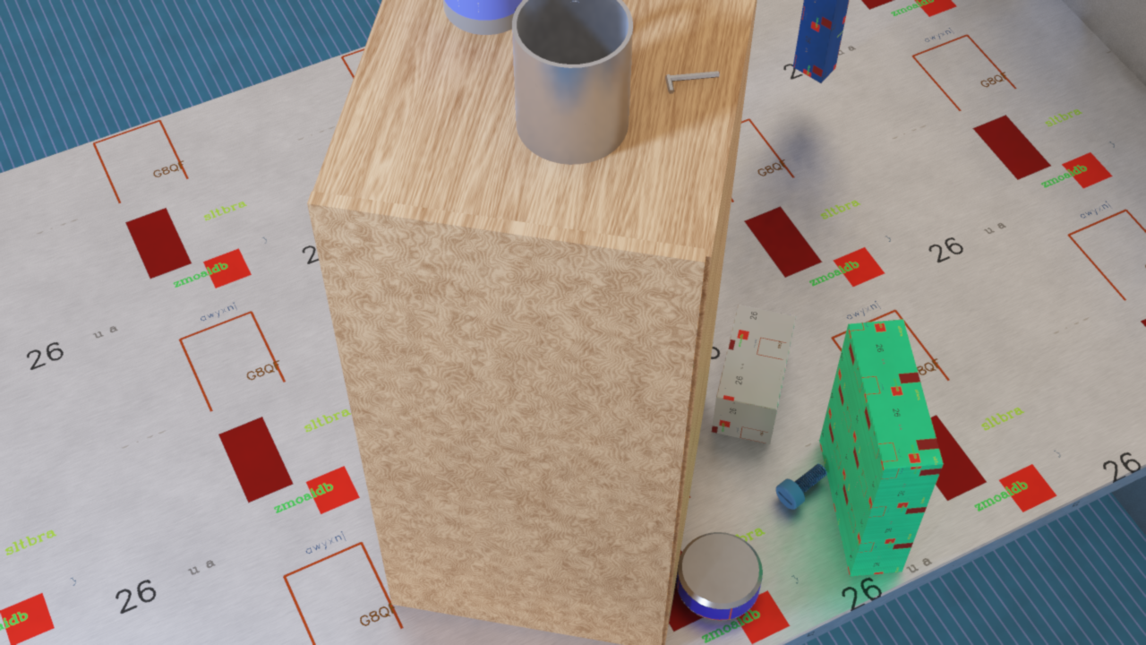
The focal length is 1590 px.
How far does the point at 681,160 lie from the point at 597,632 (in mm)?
620

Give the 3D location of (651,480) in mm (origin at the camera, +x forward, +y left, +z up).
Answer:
(1306, -64, -130)

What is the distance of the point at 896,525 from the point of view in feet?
5.046

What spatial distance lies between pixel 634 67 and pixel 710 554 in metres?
0.612

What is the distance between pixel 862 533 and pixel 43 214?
1.032 meters

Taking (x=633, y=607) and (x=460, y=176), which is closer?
(x=460, y=176)

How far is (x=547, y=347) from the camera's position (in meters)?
1.175

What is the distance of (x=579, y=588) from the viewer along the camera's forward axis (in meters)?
1.494

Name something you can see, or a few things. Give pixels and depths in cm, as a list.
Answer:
- bolt (799, 486): 164.9 cm
- box (878, 448): 145.7 cm

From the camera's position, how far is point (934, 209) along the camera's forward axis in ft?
6.241

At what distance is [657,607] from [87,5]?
2.067 meters

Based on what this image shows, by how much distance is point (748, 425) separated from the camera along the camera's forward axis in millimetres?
1693

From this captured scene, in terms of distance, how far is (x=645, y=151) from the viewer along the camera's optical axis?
1115 mm

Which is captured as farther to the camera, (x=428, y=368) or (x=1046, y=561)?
(x=1046, y=561)

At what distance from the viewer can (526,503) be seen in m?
1.378

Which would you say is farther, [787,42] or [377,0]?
[377,0]

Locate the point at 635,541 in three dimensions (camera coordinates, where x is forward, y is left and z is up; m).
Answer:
(1.398, -0.055, -0.192)

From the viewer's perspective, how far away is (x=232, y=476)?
168.9 centimetres
